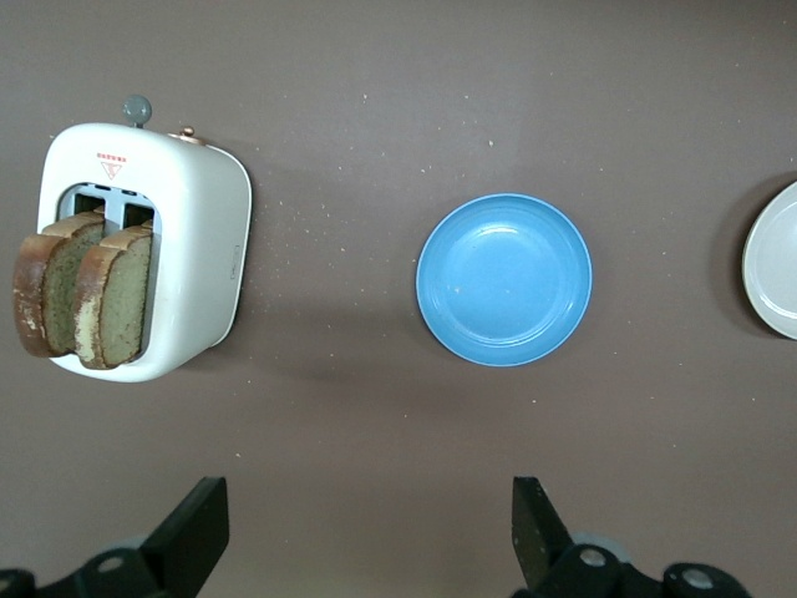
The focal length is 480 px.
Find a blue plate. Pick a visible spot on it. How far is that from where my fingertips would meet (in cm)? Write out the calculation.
Where the fingertips would meet: at (372, 487), depth ~ 16.4 cm
Blue plate: at (504, 268), depth ~ 56.2 cm
Forward = object depth - fingertip depth = 56.2 - 16.4 = 39.8 cm
Right of the fingertips ~ 12.9 cm
Down from the fingertips ~ -10.4 cm
Distance = sqrt(forward**2 + right**2 + down**2) = sqrt(39.8**2 + 12.9**2 + (-10.4)**2) = 43.1 cm
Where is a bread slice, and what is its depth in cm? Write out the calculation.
Location: (47, 261)
Opposite edges: (32, 354), (66, 218)
Size in the image = sqrt((66 - 32)**2 + (354 - 218)**2) = 140 px
Physical size ~ 10.7 cm
Distance from the camera = focal length * physical size / size in the image = 480 * 10.7 / 140 = 36.7 cm
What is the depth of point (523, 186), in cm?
55.0
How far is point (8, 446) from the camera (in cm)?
61.6
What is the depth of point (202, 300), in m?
0.456
